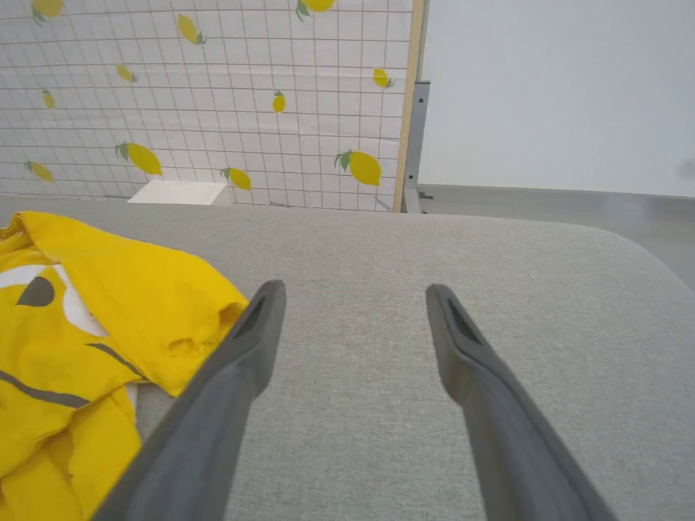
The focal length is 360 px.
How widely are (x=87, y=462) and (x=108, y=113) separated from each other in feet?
3.041

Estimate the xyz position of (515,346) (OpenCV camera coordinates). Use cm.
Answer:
(12.9, 6.7, 27.3)

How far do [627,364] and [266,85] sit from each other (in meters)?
0.801

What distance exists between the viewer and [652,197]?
114.4cm

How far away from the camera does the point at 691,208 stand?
111.2 cm

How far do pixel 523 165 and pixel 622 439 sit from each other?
3.145 feet

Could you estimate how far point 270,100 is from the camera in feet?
2.639

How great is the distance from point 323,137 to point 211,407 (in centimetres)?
84.7

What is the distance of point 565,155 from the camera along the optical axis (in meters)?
1.007

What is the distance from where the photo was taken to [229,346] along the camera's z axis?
0.081m

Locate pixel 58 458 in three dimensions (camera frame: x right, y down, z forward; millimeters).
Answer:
(-166, 114, 196)

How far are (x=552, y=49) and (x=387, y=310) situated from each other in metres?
0.905

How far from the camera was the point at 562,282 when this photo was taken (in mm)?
345

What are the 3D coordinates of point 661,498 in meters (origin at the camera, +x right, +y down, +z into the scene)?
(0.185, 0.140, 0.201)

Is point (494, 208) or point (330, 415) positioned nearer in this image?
point (330, 415)

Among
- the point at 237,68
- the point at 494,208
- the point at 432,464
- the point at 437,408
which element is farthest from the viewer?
the point at 494,208

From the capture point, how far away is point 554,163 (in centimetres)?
102.3

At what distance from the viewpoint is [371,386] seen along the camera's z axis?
24.2 cm

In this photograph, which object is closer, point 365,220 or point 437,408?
point 437,408

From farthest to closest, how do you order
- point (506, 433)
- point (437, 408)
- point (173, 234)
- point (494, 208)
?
point (494, 208)
point (173, 234)
point (437, 408)
point (506, 433)

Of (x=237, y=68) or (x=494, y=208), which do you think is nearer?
(x=237, y=68)

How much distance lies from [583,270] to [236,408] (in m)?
0.400

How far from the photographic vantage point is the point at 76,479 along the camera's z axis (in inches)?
7.24
